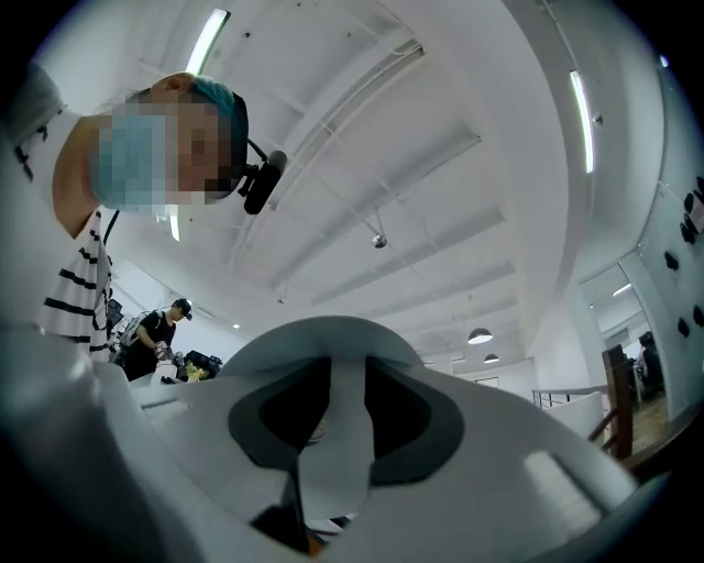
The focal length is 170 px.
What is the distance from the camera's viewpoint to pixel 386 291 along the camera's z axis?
409.7 centimetres

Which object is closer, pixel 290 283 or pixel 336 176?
pixel 336 176

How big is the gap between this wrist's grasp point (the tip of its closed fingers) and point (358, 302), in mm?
4630

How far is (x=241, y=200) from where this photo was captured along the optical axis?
2451 millimetres

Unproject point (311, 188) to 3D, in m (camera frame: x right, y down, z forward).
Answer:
(-0.562, -1.344, 2.346)

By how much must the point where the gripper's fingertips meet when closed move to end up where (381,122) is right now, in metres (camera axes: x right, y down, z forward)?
(0.399, -1.905, 1.455)

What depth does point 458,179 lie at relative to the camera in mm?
1939

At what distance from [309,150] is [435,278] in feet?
11.186

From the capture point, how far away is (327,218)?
9.144 feet

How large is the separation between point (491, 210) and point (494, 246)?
32.66 inches

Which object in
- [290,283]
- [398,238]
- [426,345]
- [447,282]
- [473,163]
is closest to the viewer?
[473,163]

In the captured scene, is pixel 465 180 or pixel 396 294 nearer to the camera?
pixel 465 180

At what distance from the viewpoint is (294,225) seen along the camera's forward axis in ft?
9.645

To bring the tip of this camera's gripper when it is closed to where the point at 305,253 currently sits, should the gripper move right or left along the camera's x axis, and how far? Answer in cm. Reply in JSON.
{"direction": "left", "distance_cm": 92.9}

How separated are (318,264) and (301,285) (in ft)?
3.479

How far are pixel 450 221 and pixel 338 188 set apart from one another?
1929mm

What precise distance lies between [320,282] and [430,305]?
290.6 cm

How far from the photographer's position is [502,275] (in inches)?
114.01

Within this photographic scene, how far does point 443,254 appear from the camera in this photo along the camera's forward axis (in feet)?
9.802

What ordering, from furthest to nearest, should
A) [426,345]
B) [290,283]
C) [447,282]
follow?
1. [426,345]
2. [290,283]
3. [447,282]

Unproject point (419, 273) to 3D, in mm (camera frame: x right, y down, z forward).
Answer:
(1549, -66, 3462)

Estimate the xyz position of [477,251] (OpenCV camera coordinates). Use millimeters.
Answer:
(2535, -490, 2767)

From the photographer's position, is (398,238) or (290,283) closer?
(398,238)

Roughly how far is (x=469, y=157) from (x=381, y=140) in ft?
3.984

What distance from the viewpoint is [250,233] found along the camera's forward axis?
2.943 m

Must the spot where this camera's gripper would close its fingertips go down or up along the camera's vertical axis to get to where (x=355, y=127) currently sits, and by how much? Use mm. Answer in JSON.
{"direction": "up", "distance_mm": 1883}

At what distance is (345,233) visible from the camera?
2812 mm
